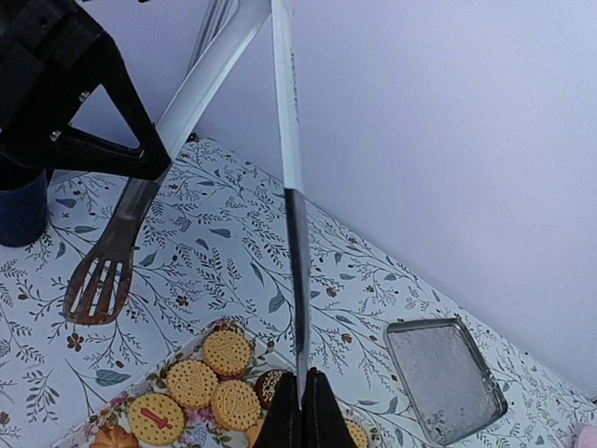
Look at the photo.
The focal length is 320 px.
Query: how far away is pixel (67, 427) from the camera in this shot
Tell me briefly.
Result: Roughly 17.2 cm from the viewpoint.
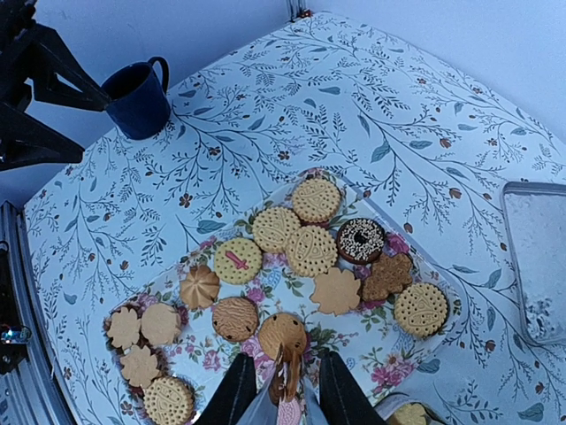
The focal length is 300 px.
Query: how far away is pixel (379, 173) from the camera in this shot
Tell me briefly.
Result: Roughly 32.2 cm from the viewpoint.
